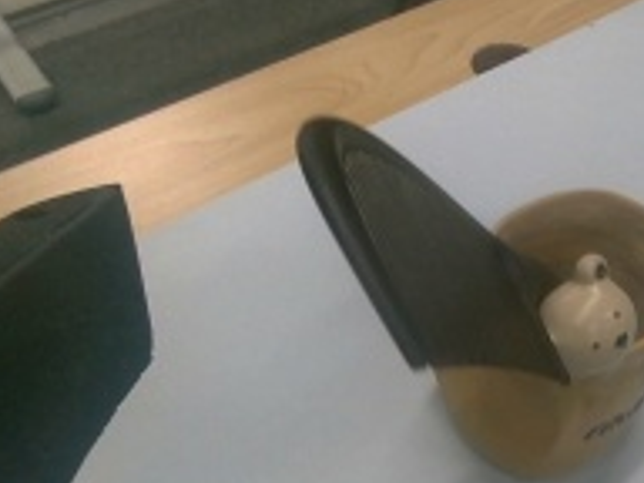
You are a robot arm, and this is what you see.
Prompt: between point <327, 417> and the black paddle at <410, 249> which is further from camera
Response: point <327, 417>

Prompt: Tell me the distance from the viewpoint to point <276, 45>. Answer in centimeters.
Response: 154.2 cm

Prompt: Relative to the camera, is point <494, 447> nearer than point <370, 212>?
Response: no

Prompt: Need the farther of point <162, 182> and point <424, 283> from the camera.
Response: point <162, 182>

Prompt: how far point <424, 283> from the black paddle at <410, 249>
Answer in centimeters.
Response: 0.6 cm

Prompt: Camera distance of point <8, 179> (centimeters)?
Response: 40.8 cm

Prompt: Say how far point <8, 179> is from point <162, 182>. Answer in centimeters.
Response: 7.7 cm

Prompt: How far is point <370, 212> away from point <494, 447> (centimeters)?
Response: 16.8 cm

